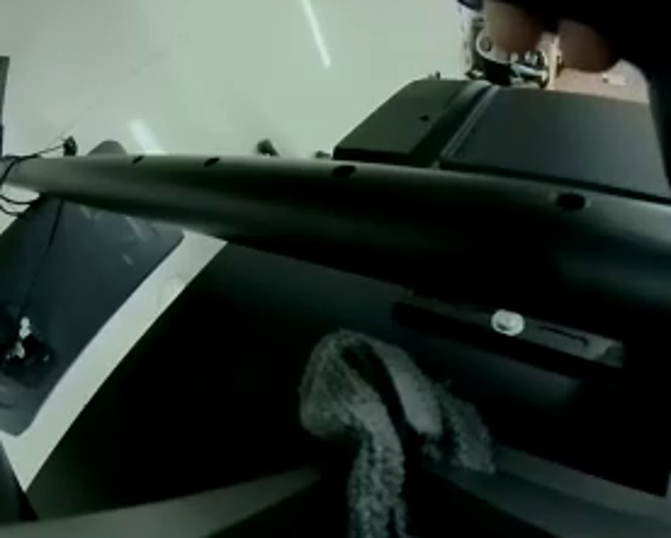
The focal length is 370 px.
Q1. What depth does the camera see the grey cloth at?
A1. It's roughly 90 millimetres from the lens.

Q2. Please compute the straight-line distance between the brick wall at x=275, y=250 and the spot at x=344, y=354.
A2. There isn't a brick wall in this view.

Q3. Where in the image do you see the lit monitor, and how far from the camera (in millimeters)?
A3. I can't spot any lit monitor.

